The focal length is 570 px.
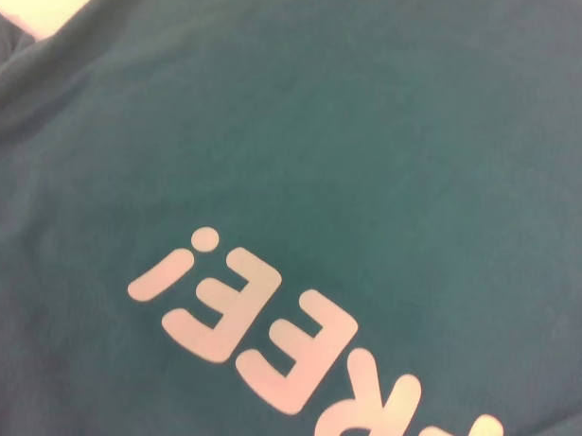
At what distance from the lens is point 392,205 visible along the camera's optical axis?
1.001 ft

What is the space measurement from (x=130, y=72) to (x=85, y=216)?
0.339ft

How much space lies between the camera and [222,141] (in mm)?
326

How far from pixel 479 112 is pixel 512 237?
88 mm

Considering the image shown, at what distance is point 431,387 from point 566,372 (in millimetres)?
62

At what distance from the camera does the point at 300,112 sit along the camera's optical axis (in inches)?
13.39

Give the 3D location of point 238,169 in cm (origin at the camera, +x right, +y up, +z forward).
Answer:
(-2.9, 2.7, 31.5)

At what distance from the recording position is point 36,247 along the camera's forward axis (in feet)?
0.925

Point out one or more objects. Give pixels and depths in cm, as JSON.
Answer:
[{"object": "shirt", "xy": [365, 130], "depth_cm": 33.4}]

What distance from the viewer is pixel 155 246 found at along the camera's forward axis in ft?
0.946

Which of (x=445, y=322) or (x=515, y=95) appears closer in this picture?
(x=445, y=322)

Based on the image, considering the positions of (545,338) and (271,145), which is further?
(271,145)

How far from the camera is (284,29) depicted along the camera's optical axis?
37.9cm

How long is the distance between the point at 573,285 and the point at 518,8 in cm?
21.5

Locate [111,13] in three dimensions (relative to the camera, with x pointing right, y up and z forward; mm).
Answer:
(-117, 133, 378)

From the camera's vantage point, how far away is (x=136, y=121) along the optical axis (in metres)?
0.328

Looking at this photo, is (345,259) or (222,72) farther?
(222,72)

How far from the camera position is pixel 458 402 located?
249mm
